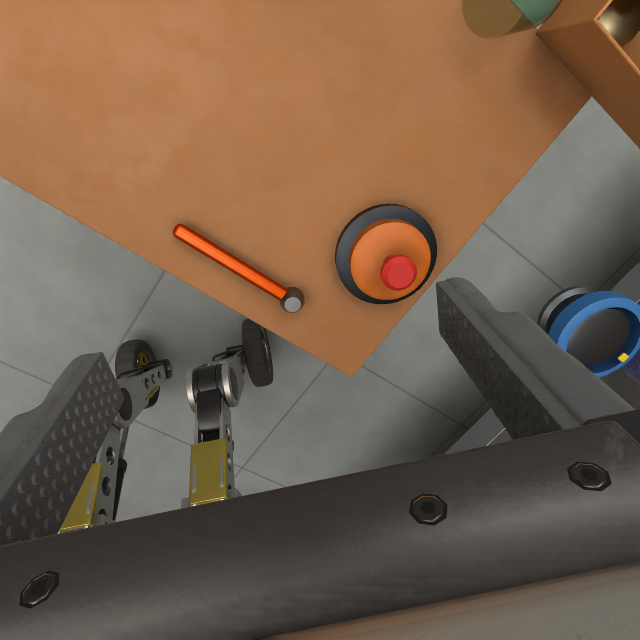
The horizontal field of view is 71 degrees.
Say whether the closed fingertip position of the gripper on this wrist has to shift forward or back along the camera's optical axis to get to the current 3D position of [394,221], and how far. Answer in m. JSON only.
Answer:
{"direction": "forward", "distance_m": 0.307}

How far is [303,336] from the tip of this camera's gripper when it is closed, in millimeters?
384

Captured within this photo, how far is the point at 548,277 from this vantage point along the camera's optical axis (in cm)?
146.8

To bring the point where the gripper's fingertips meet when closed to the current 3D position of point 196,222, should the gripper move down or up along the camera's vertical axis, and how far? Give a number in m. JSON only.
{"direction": "up", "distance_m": 0.108}

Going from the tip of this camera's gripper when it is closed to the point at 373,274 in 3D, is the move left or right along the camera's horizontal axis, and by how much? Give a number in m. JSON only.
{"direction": "right", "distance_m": 0.072}

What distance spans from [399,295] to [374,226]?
0.082 meters

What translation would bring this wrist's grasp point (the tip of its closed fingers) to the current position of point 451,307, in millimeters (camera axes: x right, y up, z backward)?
(54, 11, 19)

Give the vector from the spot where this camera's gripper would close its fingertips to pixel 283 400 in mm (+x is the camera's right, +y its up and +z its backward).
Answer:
(-113, -275, -1422)

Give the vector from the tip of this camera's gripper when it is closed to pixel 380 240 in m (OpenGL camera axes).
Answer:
(0.077, 0.088, -0.307)

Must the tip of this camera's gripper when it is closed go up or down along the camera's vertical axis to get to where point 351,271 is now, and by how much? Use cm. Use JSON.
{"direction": "up", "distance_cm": 5.9}

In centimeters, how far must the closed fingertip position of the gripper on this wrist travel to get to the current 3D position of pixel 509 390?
7.7

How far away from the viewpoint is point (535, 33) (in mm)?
419

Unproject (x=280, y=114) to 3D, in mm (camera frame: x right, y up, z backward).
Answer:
(-37, 195, -426)

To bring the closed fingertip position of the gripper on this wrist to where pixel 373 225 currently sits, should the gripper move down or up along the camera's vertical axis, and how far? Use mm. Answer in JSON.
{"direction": "up", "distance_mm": 105}

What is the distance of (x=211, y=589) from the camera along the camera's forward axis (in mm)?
53

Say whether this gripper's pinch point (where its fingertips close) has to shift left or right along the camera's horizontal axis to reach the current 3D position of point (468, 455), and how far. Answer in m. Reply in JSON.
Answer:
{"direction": "right", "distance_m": 0.036}

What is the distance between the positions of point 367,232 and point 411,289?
82 mm

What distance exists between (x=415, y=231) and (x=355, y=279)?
79 mm

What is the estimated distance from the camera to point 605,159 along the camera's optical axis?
4.311 ft

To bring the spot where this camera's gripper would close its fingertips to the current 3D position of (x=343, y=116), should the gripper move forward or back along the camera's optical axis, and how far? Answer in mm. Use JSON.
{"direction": "forward", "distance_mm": 281}
